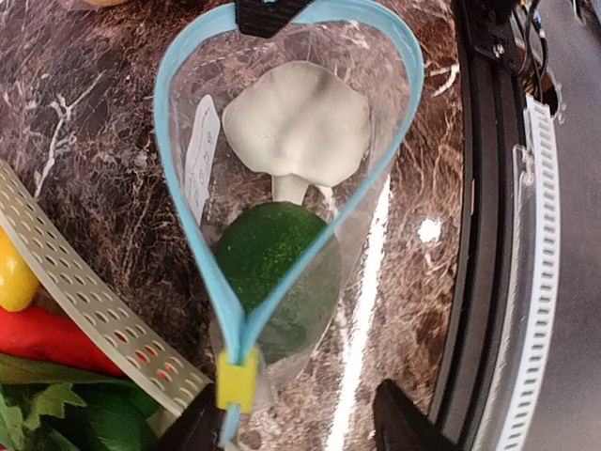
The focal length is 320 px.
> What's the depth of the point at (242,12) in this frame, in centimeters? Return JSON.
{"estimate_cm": 10.5}
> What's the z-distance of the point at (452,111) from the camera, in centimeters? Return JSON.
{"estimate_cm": 24.3}
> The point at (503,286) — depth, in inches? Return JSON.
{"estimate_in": 8.8}
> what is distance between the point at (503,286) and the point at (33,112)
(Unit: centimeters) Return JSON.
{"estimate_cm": 42.8}
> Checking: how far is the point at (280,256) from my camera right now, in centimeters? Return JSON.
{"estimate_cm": 13.4}
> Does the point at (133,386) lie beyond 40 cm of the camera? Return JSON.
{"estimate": false}
